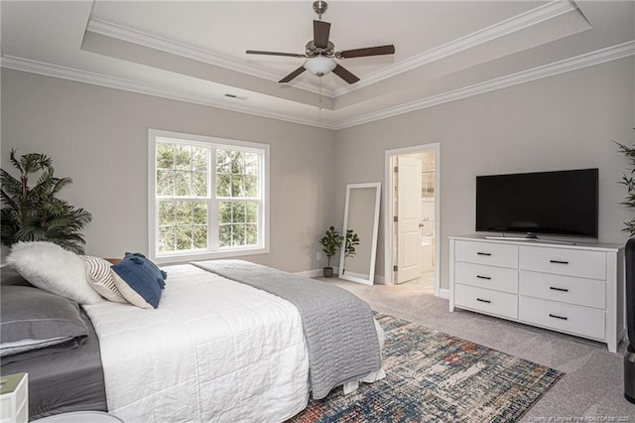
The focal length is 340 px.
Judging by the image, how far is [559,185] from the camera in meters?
3.37

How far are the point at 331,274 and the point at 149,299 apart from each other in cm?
409

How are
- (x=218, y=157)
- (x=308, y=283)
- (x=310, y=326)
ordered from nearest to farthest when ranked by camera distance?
(x=310, y=326) → (x=308, y=283) → (x=218, y=157)

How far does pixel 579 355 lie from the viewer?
2.77 metres

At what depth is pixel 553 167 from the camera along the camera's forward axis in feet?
11.9

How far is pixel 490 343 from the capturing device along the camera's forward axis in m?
3.06

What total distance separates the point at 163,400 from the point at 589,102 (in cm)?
428

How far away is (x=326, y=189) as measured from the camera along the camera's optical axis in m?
6.03

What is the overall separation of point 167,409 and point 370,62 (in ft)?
12.7

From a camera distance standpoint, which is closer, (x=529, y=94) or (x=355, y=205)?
(x=529, y=94)

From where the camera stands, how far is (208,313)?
71.5 inches

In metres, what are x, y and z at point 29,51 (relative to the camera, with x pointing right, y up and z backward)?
(-2.68, 1.49, -3.20)

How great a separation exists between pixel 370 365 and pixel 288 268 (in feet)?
11.2

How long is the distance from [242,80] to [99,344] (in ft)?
11.3

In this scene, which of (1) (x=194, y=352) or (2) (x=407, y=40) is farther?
(2) (x=407, y=40)

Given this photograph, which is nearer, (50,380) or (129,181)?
(50,380)

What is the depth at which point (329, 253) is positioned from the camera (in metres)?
5.71

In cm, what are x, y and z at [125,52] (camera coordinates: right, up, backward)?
(-189, 157, -339)

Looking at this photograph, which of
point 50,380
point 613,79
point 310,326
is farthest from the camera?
point 613,79

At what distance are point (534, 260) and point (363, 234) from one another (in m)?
2.68

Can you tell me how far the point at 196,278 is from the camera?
8.74 ft

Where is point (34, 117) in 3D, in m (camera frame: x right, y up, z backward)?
(-2.88, 0.95, -3.50)

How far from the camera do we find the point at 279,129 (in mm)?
5375
